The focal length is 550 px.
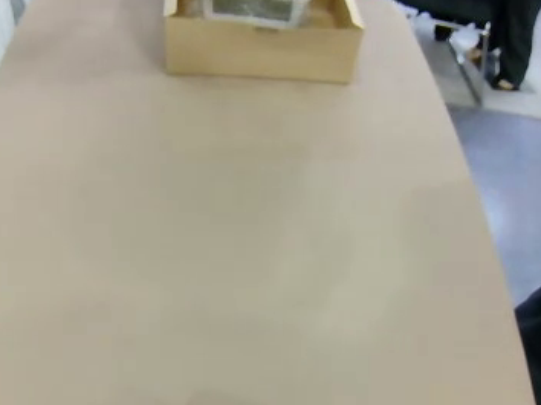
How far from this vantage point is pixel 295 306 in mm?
507

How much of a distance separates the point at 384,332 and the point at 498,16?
2.177 m

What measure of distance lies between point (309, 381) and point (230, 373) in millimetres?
69

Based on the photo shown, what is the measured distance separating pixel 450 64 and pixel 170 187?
86.27 inches

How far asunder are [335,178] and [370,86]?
186mm

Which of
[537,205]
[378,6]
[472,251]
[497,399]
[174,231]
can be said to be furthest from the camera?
[537,205]

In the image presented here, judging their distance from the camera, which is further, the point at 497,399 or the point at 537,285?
the point at 537,285

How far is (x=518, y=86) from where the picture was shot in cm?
239.1

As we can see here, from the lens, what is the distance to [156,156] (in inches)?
23.82

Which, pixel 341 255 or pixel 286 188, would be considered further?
pixel 286 188

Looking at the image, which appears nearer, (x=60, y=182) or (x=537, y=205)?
(x=60, y=182)

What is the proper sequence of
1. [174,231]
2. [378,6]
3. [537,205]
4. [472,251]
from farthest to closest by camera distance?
[537,205] → [378,6] → [472,251] → [174,231]

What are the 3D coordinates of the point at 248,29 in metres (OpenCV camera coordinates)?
(-0.023, -0.208, 0.651)

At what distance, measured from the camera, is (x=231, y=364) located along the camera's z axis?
462mm

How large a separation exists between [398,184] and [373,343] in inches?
8.05

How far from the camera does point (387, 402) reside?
1.498ft

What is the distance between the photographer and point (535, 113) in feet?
7.685

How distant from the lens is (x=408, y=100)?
2.390 feet

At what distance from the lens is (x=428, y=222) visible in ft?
1.953

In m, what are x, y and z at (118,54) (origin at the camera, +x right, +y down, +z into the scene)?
(-0.200, -0.204, 0.719)

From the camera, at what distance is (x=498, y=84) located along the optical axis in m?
2.383

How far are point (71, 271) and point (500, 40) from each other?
7.601ft

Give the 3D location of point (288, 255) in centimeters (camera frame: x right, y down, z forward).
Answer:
(1.7, 5.2, 54.2)
